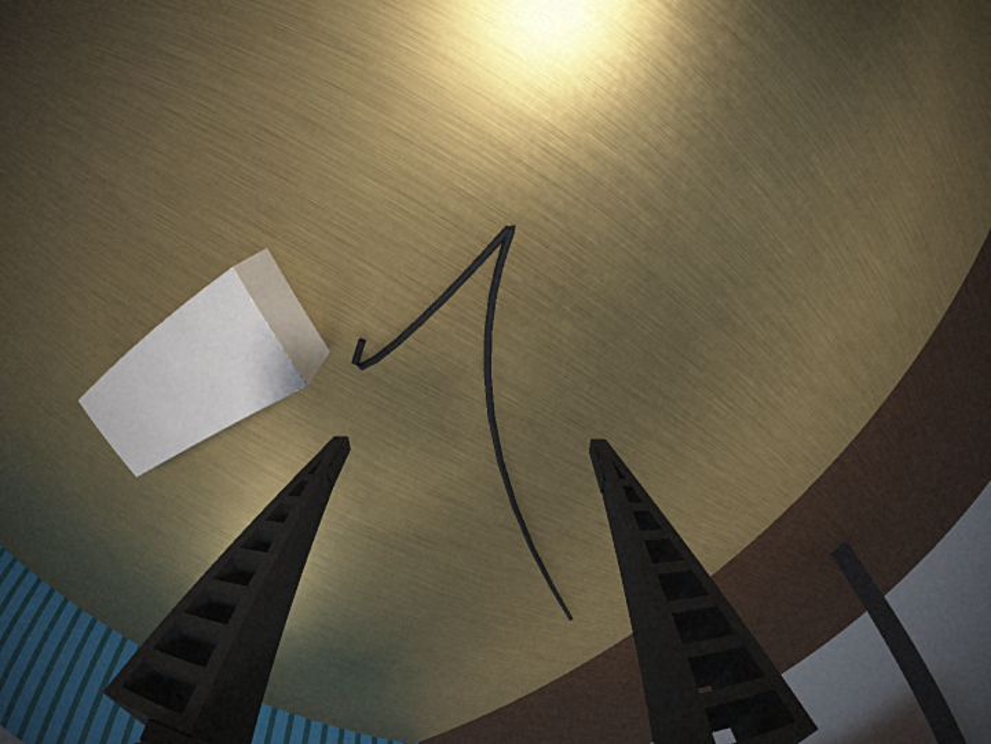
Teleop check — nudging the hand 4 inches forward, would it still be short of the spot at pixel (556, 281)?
No
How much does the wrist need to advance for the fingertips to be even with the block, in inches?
~0.8 inches
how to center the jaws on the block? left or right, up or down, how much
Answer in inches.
Left: 4.5 inches, up: 0.9 inches
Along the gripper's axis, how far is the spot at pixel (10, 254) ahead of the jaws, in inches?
~1.6 inches
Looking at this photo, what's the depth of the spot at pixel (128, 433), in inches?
~7.0 inches
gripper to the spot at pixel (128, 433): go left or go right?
Left
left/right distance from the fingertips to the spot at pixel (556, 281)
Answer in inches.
Right: 1.4 inches
